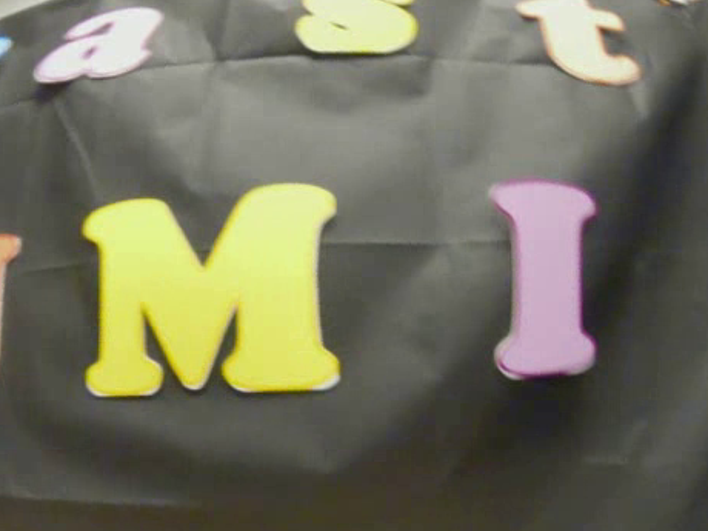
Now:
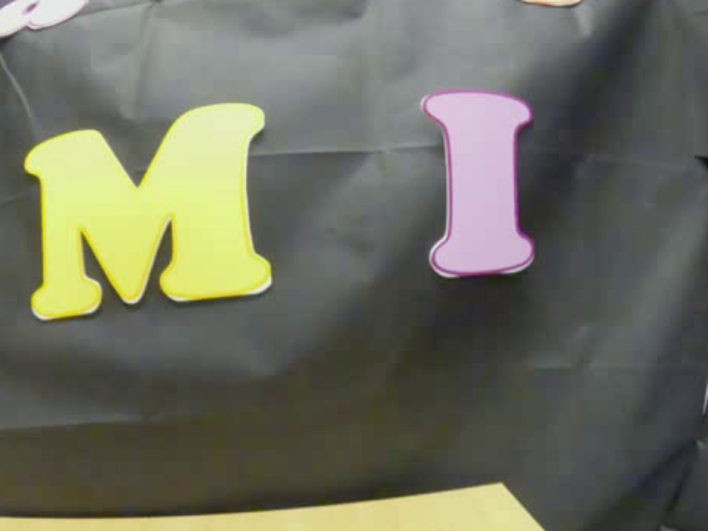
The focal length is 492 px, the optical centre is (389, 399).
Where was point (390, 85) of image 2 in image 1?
[456, 172]
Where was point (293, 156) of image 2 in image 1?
[362, 246]
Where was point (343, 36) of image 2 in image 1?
[409, 115]
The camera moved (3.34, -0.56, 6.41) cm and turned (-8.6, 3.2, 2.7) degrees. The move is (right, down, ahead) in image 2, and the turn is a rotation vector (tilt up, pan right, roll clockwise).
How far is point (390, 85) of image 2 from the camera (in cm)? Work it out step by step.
In image 1: (456, 172)
Lens distortion: too large to triangulate
Depth: about 54.0 cm
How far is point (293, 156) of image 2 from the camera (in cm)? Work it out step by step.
In image 1: (362, 246)
Lens distortion: too large to triangulate
Depth: about 55.3 cm
